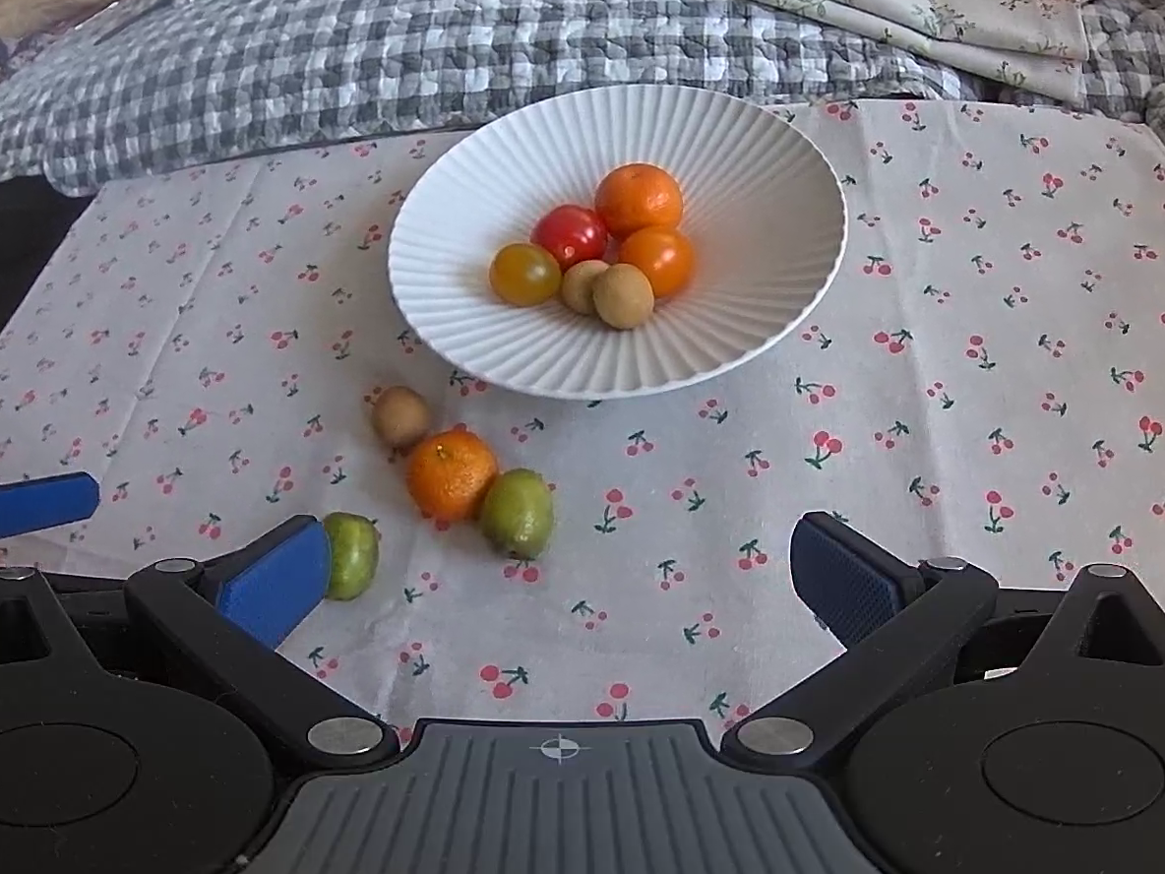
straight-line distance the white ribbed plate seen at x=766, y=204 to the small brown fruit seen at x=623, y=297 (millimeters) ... 95
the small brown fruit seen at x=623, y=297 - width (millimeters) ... 26
